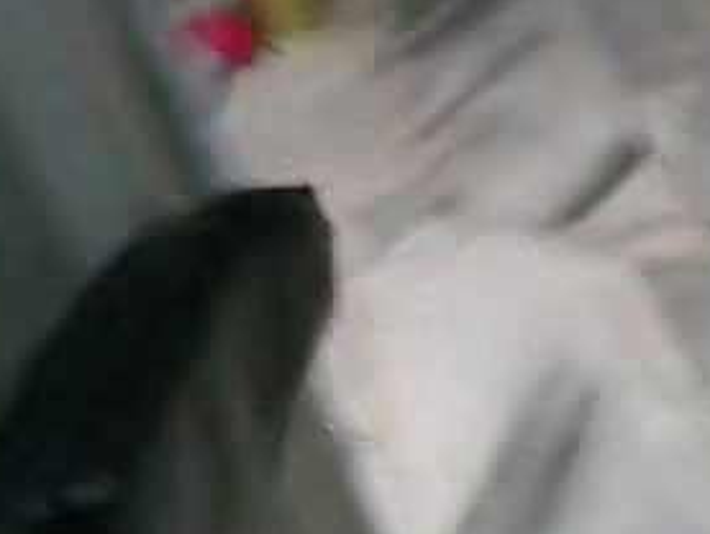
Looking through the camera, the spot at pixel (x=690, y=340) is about 1092 mm away.
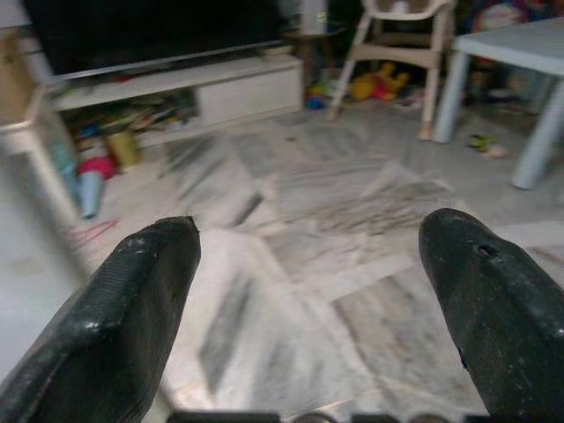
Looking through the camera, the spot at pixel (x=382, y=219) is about 1280 mm away.
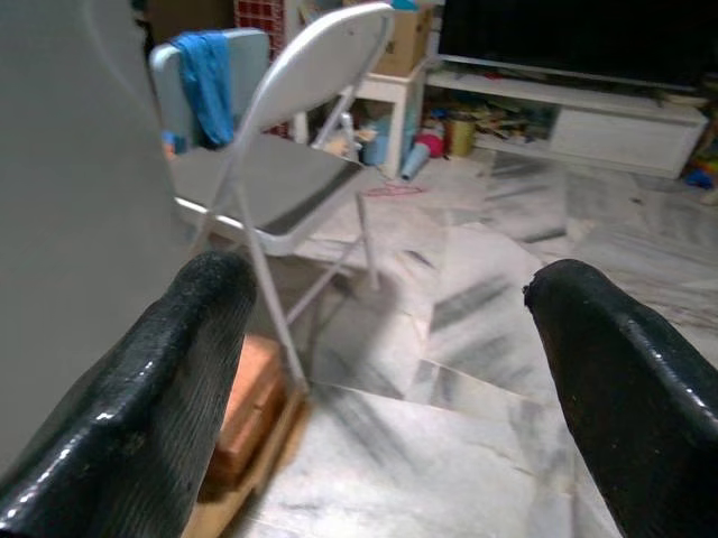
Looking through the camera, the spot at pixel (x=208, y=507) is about 796 mm away.
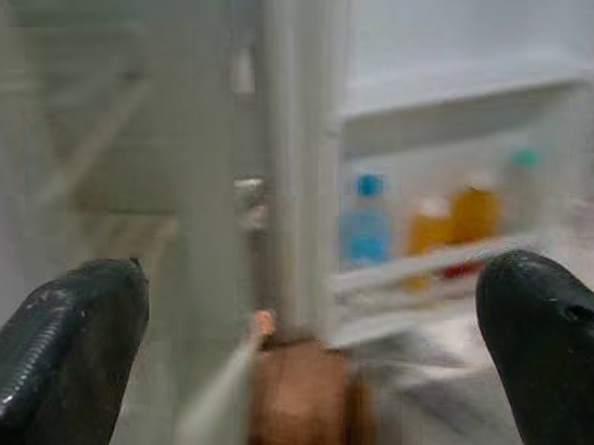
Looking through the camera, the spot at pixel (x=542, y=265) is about 94 mm away.
